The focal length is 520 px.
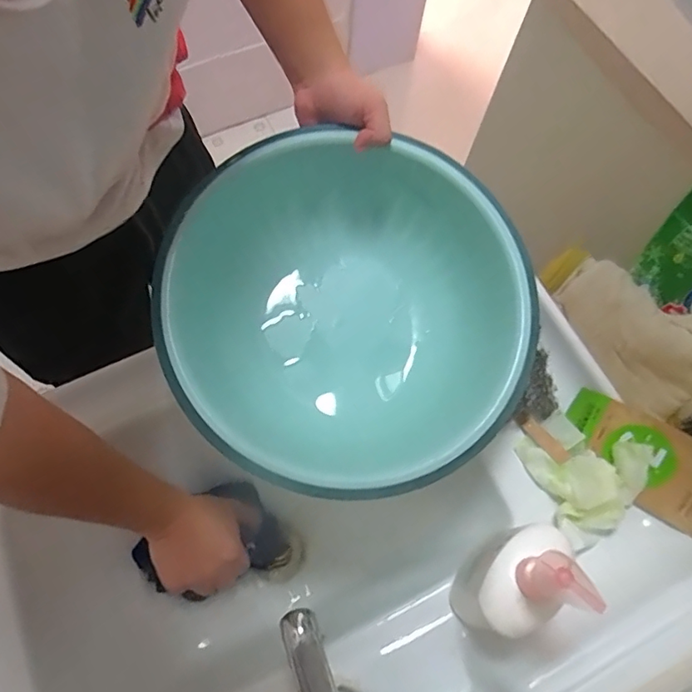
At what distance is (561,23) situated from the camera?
77.4 centimetres

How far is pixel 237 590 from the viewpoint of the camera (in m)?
0.64

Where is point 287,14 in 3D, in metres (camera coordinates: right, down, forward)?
(-0.054, -0.306, 0.467)

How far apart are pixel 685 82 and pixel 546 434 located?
57.4 centimetres

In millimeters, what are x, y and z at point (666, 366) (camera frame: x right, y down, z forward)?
(453, 28, 757)

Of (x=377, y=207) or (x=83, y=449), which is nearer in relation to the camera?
(x=83, y=449)

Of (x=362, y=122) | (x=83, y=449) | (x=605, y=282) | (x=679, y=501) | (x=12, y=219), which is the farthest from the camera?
(x=605, y=282)

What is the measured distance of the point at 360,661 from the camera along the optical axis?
1.697ft

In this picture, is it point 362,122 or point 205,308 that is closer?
point 362,122

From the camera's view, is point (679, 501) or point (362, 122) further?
point (679, 501)

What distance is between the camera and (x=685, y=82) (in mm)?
753

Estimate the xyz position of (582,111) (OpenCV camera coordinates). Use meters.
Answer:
(0.360, -0.358, 0.798)

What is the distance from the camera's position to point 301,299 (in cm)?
58.0

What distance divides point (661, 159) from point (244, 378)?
2.121 ft

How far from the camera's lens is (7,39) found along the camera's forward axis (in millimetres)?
235

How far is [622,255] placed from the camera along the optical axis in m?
0.82

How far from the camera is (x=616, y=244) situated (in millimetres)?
826

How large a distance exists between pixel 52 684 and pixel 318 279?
1.572ft

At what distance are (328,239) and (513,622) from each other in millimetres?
403

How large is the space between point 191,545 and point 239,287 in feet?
0.91

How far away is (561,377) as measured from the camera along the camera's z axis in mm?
582

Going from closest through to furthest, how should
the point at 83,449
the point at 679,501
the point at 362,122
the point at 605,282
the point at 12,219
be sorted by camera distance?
the point at 12,219 → the point at 83,449 → the point at 362,122 → the point at 679,501 → the point at 605,282

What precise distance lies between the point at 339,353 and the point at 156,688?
1.306 ft
